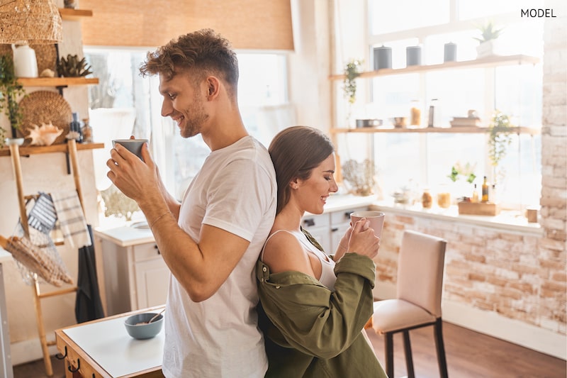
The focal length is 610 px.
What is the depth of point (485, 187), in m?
4.320
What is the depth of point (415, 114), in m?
4.867
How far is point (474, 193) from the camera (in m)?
4.383
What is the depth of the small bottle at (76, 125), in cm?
406.6
